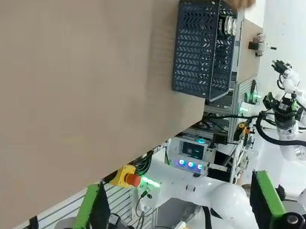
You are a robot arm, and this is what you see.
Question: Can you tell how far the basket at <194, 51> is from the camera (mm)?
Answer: 736 millimetres

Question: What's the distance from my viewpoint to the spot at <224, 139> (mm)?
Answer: 2897 millimetres

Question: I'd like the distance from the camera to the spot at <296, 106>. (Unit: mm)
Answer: 842 millimetres

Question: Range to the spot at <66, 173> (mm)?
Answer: 492 millimetres

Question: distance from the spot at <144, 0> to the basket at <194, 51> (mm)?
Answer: 217 millimetres

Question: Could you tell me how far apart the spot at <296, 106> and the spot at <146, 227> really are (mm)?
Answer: 835 millimetres

